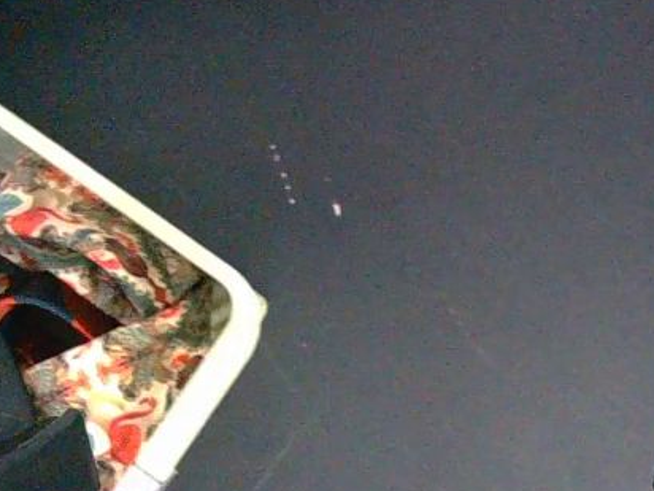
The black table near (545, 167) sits 10.7 inches from the camera.
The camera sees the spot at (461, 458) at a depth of 10.4 inches.
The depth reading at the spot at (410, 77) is 11.2 inches.
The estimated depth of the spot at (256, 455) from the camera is 10.7 inches.
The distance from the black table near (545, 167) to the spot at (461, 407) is 4.4 inches.
